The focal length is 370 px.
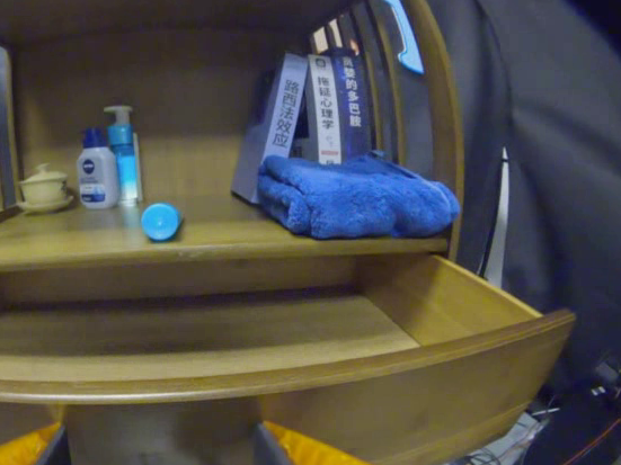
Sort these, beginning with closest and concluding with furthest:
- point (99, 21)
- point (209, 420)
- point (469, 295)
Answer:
1. point (209, 420)
2. point (469, 295)
3. point (99, 21)

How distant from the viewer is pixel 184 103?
563 millimetres

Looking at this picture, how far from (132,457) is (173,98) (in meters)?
0.60

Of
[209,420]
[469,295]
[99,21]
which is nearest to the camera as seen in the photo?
[209,420]

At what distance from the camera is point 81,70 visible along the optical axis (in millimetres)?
487

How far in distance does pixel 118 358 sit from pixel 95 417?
23.3 centimetres

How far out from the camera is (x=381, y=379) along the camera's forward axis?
0.464 ft

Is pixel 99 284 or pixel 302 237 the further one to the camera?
pixel 99 284

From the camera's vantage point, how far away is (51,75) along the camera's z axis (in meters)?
0.47

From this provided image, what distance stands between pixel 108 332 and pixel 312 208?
0.26 metres

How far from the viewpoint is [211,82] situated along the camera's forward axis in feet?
1.88

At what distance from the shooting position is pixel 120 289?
1.333ft

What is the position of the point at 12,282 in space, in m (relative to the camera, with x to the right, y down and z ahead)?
(-0.366, 0.061, 0.348)

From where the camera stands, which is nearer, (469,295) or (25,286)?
(469,295)

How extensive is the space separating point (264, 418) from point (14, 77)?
0.69 metres

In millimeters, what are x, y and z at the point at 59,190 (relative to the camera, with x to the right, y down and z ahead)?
(-350, -84, 441)

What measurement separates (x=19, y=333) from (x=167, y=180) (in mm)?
368

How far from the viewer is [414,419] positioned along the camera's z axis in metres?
0.16

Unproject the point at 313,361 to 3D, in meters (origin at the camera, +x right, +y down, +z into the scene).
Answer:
(0.009, 0.137, 0.331)

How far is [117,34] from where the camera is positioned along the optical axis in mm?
497

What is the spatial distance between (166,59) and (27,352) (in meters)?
0.56

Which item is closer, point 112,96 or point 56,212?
point 56,212

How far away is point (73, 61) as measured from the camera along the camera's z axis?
0.48 metres
